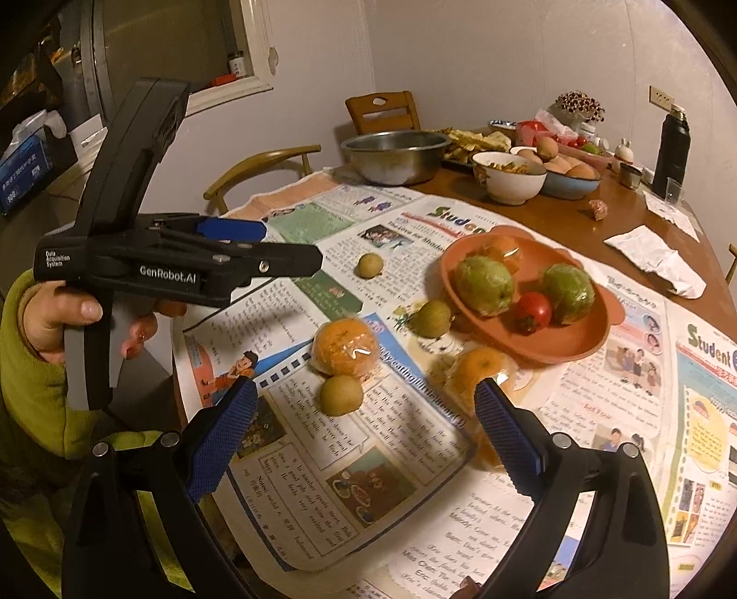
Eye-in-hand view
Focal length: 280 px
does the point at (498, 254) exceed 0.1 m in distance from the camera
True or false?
True
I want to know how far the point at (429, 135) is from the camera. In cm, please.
Roughly 46.0 cm
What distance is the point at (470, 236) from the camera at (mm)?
Roughly 252 mm
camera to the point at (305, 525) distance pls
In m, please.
Roughly 0.117 m
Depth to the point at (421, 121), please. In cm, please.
Roughly 117.6 cm
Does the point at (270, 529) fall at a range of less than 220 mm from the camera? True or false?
True
